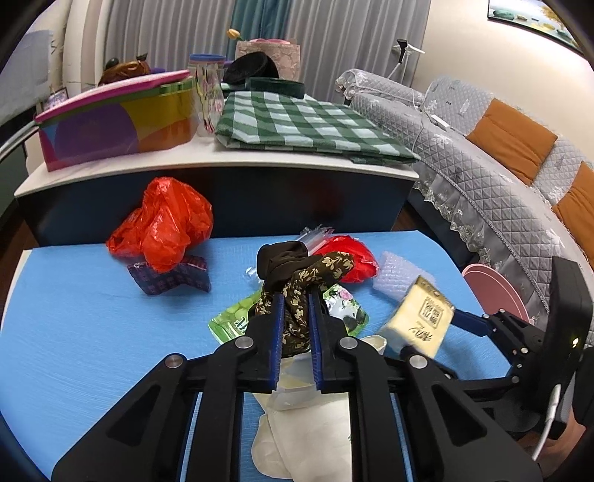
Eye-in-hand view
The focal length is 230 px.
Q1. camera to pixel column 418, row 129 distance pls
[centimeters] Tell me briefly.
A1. Somewhere near 82.0 cm.

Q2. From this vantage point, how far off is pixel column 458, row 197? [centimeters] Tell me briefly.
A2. I'd estimate 66.9 cm.

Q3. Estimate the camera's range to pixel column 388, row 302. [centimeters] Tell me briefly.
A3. Close to 23.9 cm.

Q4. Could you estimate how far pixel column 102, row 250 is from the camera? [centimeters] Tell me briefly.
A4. Its depth is about 21.1 cm.

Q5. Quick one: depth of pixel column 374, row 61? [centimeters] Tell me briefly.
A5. The camera is 156.6 cm from pixel column 374, row 61.

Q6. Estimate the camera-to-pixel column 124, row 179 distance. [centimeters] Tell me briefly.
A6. Its depth is about 18.1 cm.

